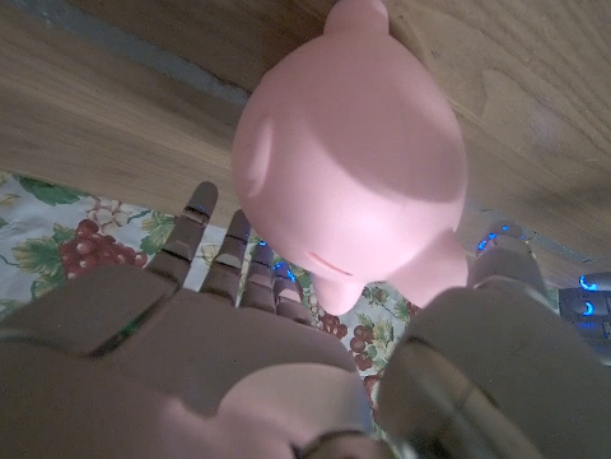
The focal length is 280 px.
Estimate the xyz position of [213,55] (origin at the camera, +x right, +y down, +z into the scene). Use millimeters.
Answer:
(-56, -97, 176)

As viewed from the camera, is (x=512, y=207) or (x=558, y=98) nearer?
(x=558, y=98)

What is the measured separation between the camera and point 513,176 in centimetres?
26.6

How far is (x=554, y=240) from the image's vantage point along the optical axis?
39.5cm

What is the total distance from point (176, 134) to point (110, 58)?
6.9cm

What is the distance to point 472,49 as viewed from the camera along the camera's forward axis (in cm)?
16.1

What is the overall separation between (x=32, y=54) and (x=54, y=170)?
0.173 meters

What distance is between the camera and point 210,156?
0.886 ft

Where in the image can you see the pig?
(355,161)

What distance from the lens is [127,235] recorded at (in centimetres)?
37.7

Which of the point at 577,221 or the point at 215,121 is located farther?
the point at 577,221

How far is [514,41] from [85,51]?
0.249m

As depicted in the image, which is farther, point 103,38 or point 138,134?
point 138,134

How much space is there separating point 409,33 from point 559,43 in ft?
0.262

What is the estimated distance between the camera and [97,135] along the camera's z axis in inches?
9.95

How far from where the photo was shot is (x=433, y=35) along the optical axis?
15.6 centimetres

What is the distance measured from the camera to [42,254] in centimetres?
32.9

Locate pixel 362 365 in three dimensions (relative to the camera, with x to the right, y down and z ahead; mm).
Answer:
(99, 221, 494)
